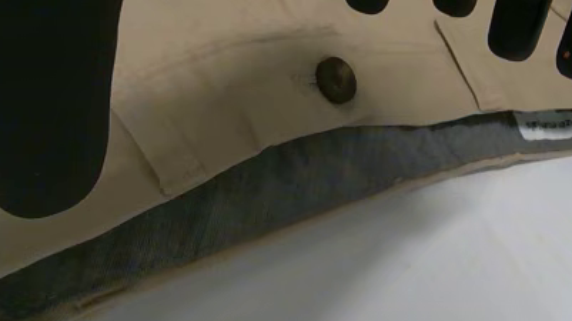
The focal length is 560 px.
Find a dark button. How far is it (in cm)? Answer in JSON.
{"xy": [334, 77], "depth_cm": 20.9}
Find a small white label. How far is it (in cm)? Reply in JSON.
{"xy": [554, 126], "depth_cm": 30.8}
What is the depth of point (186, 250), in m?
0.16
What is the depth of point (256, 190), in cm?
17.9
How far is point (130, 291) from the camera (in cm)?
14.6
